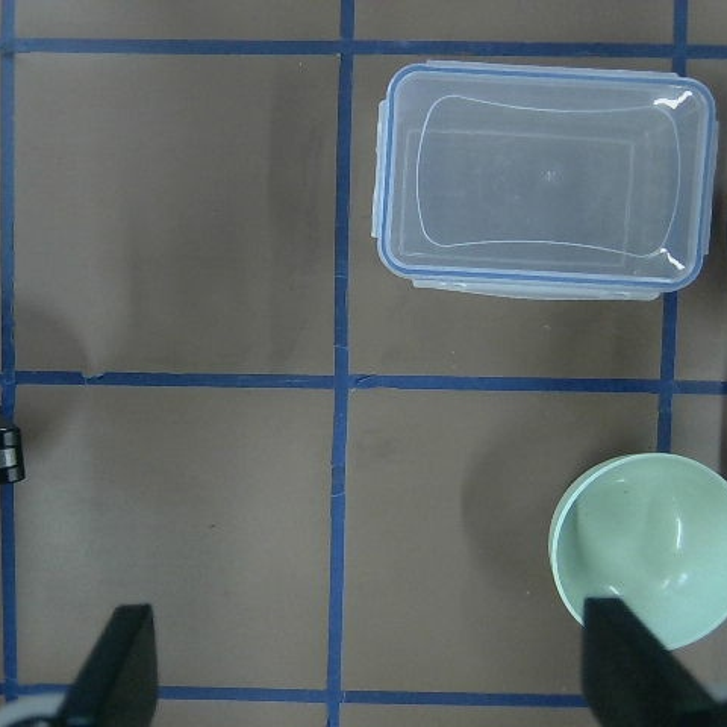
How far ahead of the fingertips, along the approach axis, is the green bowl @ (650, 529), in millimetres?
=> 347 millimetres along the approach axis.
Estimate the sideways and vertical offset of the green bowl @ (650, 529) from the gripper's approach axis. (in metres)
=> Move 0.236 metres right and 0.097 metres down.
